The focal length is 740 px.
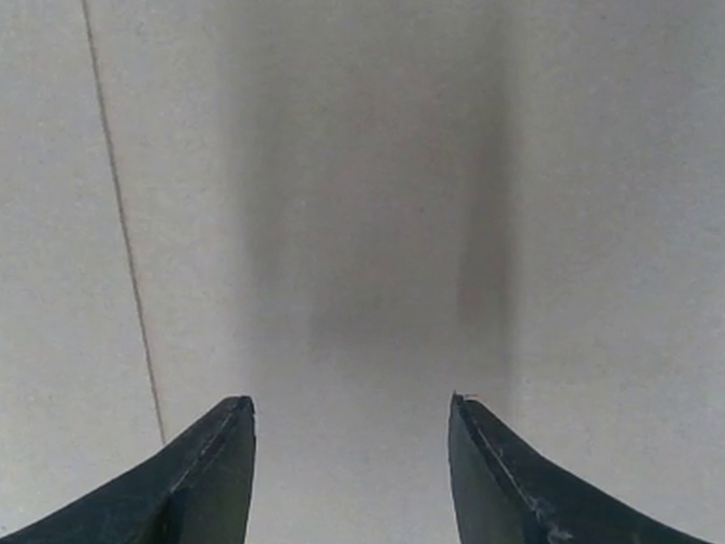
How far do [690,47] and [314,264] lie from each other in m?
0.085

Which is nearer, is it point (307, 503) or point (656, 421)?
point (656, 421)

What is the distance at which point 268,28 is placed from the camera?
0.148m

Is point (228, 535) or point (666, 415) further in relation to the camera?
point (666, 415)

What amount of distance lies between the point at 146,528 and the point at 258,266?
0.091m

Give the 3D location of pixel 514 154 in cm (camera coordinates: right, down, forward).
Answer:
(3.0, -2.3, 14.9)

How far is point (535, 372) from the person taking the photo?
0.539 feet

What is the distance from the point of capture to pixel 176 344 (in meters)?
0.178

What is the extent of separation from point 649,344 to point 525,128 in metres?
0.054

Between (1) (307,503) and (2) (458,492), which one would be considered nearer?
(2) (458,492)

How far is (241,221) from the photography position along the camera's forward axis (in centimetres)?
16.3

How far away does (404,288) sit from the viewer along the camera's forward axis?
0.163m

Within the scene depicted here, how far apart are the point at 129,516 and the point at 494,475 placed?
0.156 feet

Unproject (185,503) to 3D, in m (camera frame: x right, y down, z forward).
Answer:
(-0.022, 0.029, 0.090)

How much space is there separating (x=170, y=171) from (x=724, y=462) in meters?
0.141

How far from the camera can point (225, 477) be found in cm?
11.5

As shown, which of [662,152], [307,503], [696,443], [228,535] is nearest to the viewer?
[228,535]

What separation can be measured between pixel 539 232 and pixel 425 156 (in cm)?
2.8

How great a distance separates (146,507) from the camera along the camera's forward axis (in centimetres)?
8.7

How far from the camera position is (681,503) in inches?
6.68

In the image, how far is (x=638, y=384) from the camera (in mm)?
161

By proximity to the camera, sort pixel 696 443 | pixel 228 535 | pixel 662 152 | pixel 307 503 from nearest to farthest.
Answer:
pixel 228 535, pixel 662 152, pixel 696 443, pixel 307 503

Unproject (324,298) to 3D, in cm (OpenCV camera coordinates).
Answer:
(-0.9, 0.6, 16.7)
